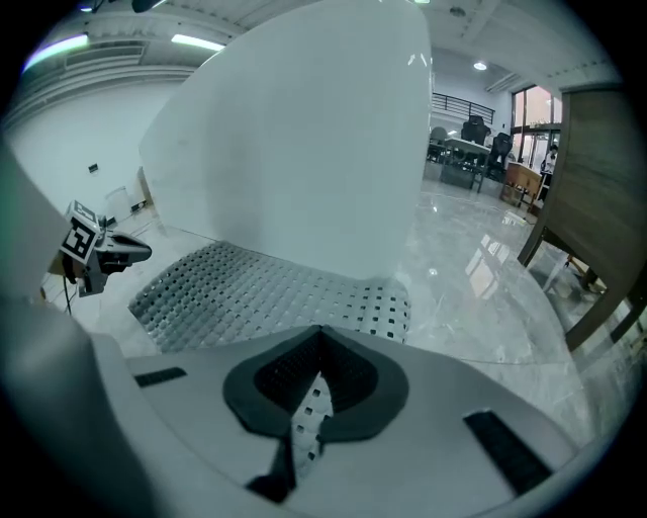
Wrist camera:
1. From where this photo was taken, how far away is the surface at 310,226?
~33.9 cm.
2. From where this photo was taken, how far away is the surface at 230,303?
~28.6 cm.
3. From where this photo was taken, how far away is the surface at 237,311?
~27.3 cm.
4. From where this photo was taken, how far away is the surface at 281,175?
~30.7 cm.
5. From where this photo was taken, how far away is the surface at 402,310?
~24.6 cm.
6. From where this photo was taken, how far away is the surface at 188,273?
~33.9 cm.
